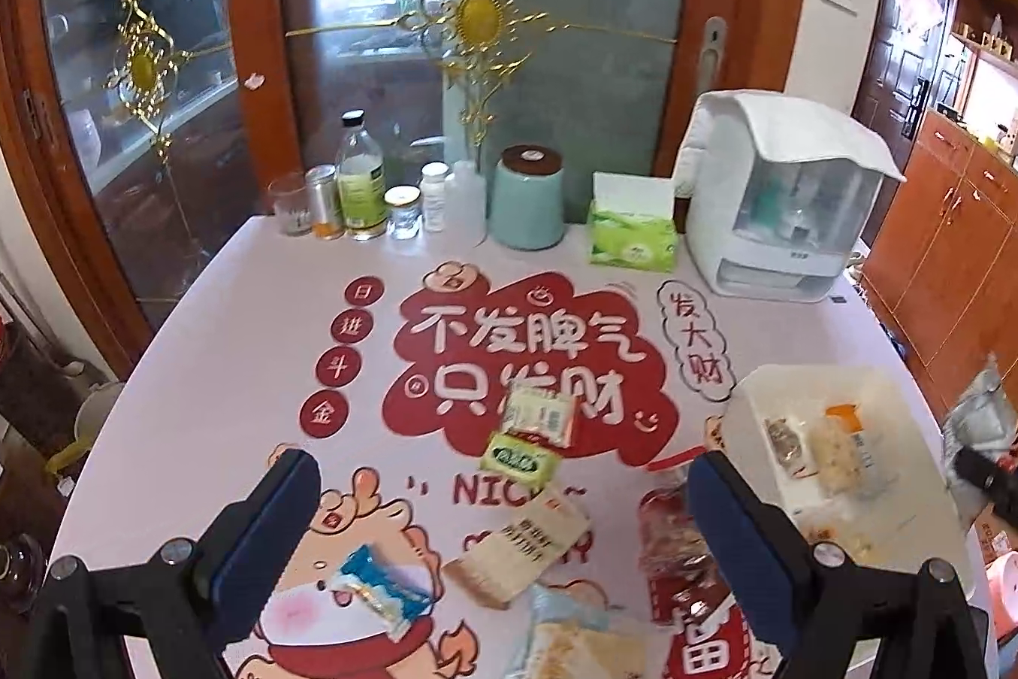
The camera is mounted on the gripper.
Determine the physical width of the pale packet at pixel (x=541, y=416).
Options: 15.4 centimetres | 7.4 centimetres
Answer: 7.4 centimetres
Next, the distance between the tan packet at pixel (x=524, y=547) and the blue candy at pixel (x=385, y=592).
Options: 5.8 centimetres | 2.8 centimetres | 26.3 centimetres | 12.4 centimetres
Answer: 12.4 centimetres
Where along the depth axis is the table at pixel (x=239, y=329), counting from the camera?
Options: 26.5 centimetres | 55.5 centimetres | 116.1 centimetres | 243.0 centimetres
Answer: 55.5 centimetres
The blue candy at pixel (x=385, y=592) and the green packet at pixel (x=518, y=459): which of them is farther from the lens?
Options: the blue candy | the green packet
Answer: the green packet
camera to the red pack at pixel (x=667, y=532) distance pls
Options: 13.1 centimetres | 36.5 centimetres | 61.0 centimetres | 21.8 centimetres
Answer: 36.5 centimetres
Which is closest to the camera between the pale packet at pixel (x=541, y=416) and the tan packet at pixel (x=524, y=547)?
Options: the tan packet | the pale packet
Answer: the tan packet
